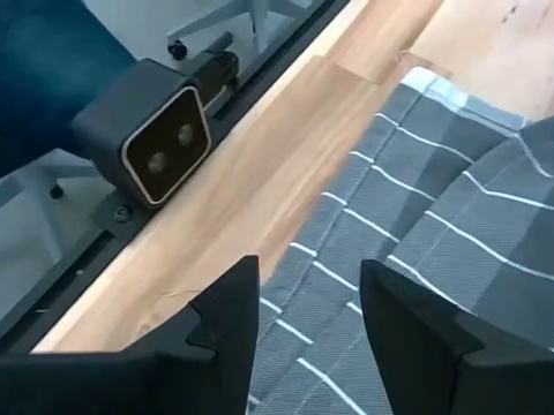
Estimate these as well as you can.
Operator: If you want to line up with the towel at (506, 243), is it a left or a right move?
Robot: Right.
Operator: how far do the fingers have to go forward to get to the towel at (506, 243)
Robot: 55 millimetres.
